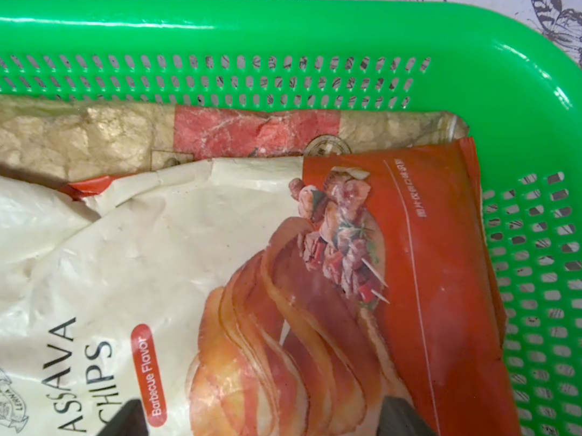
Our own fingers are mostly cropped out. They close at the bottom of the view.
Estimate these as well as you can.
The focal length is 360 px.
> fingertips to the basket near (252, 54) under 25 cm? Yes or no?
Yes.
